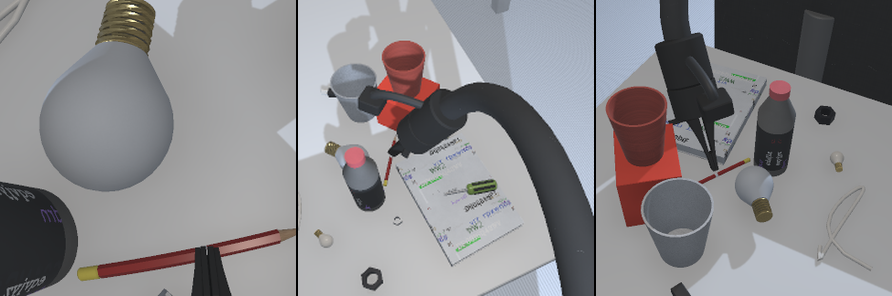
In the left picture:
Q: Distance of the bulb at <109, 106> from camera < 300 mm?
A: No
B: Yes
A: B
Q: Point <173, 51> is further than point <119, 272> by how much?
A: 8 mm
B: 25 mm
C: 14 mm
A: B
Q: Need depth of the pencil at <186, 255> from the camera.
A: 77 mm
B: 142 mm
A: B
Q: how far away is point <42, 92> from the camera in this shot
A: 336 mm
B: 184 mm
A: B
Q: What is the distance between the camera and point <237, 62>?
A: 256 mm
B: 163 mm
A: B
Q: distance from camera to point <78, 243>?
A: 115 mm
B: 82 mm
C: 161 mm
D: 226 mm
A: C
